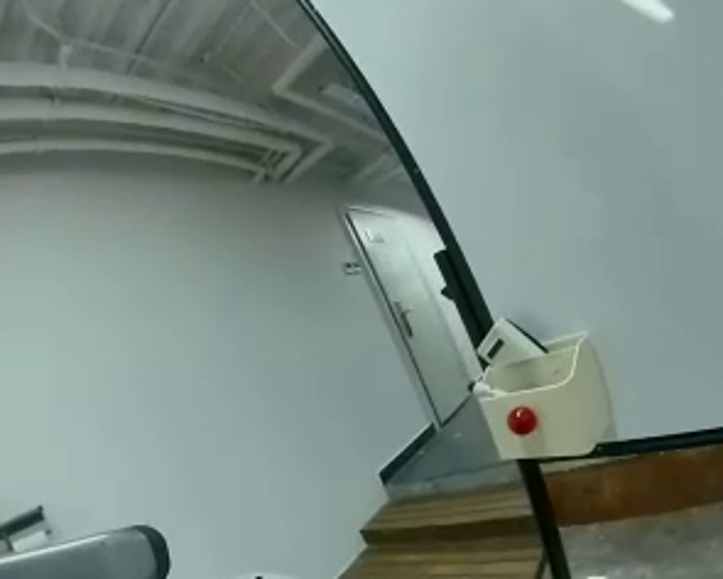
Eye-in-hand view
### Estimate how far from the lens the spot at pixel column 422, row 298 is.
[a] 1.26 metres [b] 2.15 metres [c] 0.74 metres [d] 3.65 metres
[d]

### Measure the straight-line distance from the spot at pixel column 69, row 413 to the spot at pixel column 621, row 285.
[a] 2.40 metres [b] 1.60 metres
[b]

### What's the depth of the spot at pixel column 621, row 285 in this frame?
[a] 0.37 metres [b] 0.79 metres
[a]

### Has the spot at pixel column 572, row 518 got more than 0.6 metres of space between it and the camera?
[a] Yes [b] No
[a]

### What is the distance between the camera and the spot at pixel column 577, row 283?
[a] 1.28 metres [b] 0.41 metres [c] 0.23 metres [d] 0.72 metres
[b]

